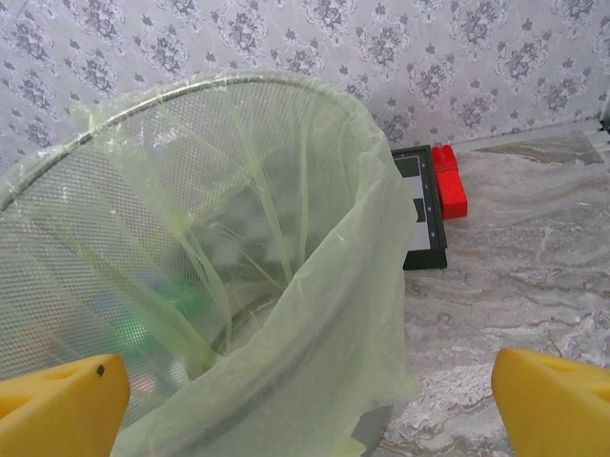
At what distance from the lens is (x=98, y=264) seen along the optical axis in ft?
0.993

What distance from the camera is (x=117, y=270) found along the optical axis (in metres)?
0.319

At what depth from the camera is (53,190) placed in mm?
269

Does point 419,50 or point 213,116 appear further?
point 419,50

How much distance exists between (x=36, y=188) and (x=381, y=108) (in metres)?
0.450

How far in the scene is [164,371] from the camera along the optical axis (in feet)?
1.188

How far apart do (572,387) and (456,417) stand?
12.56 inches

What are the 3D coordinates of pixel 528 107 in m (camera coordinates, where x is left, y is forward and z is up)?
(-0.326, 0.541, 0.179)

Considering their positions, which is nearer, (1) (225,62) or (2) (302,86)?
(2) (302,86)

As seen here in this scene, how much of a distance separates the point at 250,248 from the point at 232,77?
0.189 metres

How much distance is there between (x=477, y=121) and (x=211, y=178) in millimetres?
428

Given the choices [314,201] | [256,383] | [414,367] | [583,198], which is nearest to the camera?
[256,383]

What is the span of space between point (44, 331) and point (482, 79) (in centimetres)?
57.1

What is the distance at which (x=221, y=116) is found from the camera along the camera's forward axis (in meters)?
0.290

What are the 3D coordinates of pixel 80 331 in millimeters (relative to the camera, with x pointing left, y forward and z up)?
(170, 278, -78)

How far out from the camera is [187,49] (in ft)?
1.652

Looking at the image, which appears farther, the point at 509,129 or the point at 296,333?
the point at 509,129

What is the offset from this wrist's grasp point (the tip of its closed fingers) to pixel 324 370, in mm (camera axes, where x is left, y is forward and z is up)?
(-5, 25, -10)

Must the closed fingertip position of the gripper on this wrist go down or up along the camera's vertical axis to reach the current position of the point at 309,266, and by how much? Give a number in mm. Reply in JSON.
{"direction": "up", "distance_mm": 24}

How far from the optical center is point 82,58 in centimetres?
51.9

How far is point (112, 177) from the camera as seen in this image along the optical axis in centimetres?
29.9

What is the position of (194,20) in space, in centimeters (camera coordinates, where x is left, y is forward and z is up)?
(14.3, 47.4, 26.8)

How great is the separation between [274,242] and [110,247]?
15.8 centimetres

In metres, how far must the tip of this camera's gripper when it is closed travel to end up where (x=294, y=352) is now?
0.019

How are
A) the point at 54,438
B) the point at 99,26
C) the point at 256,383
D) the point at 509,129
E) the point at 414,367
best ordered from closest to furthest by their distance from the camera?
the point at 54,438 < the point at 256,383 < the point at 414,367 < the point at 99,26 < the point at 509,129

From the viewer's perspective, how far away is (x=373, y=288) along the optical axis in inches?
5.12

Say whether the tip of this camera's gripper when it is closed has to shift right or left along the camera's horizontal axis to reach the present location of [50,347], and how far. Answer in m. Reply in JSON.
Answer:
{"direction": "left", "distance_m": 0.174}
